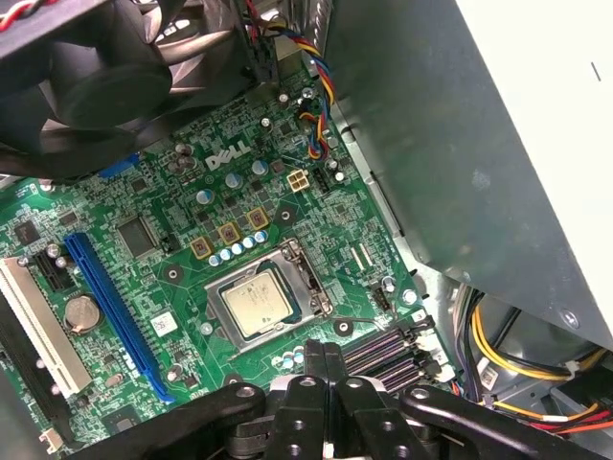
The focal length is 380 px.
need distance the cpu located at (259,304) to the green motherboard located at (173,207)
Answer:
Roughly 76 millimetres
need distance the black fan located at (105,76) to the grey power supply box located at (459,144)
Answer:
Roughly 103 millimetres
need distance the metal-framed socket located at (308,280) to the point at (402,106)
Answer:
Roughly 118 millimetres
